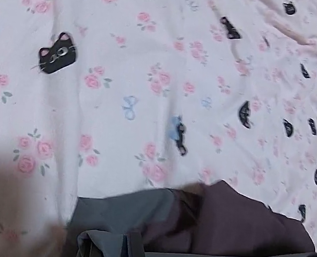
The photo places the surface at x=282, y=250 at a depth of 7 in.
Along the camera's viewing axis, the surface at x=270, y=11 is 17 in out.
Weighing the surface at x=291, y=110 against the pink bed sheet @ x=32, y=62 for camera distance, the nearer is the pink bed sheet @ x=32, y=62.
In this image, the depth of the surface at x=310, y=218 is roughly 15 in.
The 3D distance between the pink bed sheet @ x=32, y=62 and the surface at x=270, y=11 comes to 18 in.
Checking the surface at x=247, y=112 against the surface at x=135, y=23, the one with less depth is the surface at x=135, y=23.
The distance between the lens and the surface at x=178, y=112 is 9 in.
